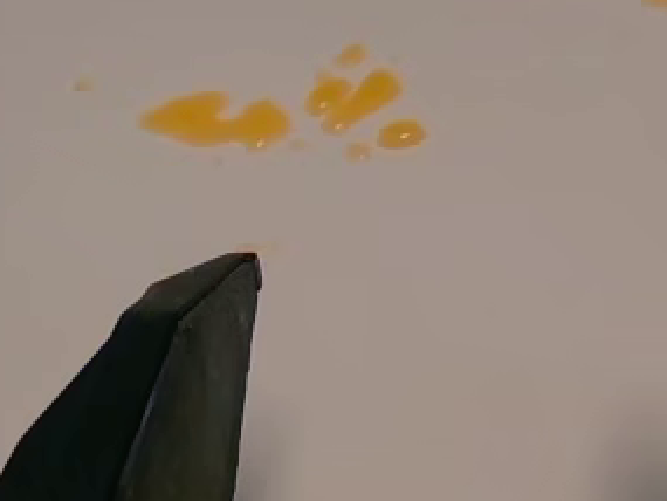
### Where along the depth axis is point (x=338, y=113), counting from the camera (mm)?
252 millimetres

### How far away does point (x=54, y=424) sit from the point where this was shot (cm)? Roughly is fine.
8 centimetres

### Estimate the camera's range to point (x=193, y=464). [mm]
94 millimetres

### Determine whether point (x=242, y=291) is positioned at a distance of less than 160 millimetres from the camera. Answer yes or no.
yes

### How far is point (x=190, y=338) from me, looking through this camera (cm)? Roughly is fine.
10 centimetres

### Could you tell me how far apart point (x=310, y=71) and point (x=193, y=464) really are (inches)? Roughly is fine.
7 inches

